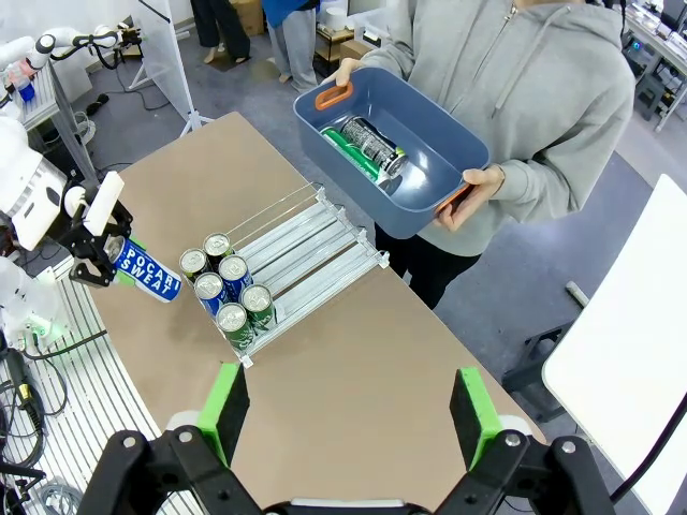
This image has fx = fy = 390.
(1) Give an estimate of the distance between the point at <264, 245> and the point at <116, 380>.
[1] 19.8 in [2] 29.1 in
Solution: 1
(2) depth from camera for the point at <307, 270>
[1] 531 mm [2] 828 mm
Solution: 2
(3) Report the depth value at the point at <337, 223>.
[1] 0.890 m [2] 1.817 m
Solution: 1
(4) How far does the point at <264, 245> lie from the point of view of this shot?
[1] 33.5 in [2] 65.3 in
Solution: 1
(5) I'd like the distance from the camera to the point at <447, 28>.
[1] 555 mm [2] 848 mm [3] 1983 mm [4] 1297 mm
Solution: 1
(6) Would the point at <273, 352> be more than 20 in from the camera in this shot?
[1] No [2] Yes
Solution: 2
